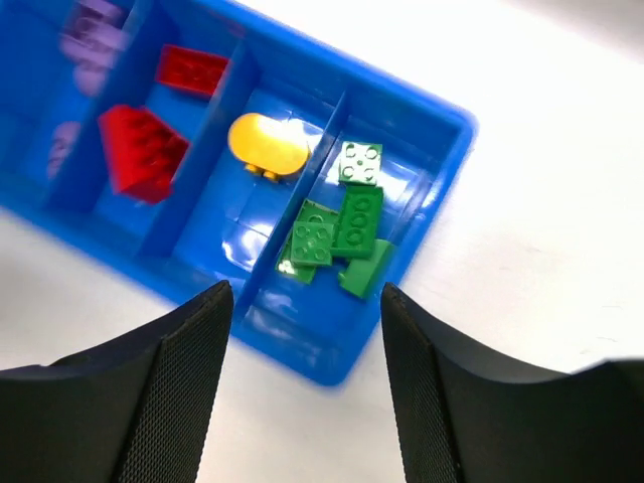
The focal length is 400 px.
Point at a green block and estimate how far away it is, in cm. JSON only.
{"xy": [363, 272], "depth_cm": 30.1}
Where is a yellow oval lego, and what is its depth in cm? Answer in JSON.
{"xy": [272, 146], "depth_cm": 30.6}
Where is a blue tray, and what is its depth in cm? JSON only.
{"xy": [222, 226], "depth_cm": 34.0}
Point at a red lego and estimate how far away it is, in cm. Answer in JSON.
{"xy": [144, 150], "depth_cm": 26.9}
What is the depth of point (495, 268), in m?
0.331
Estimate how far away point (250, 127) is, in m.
0.307
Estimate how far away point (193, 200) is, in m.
0.332
